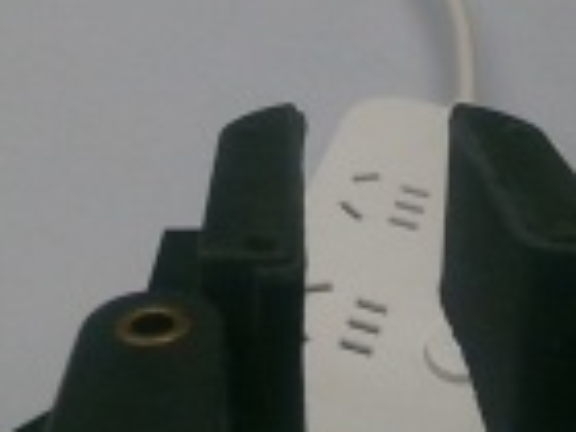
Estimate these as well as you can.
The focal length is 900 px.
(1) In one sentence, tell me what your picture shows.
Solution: A white power strip with a pale cord lies on a plain greyish surface, seen between the dark jaws of a gripper.
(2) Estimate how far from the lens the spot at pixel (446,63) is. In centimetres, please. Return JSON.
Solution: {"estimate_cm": 33.8}
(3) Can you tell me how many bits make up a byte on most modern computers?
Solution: A byte is made up of eight bits on most modern computers.
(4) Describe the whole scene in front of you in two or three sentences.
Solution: My dark gripper jaws reach in from the lower part of the view, and one dark part on the left has a brass-coloured ring around a hole. Between the jaws is a white power strip with groups of slots and part of a round feature, and its pale cord runs up out of view. The background is a plain, greyish surface with nothing else on it.
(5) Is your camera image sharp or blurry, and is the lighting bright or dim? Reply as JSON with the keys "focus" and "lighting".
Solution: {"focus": "blurry", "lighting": "dim"}
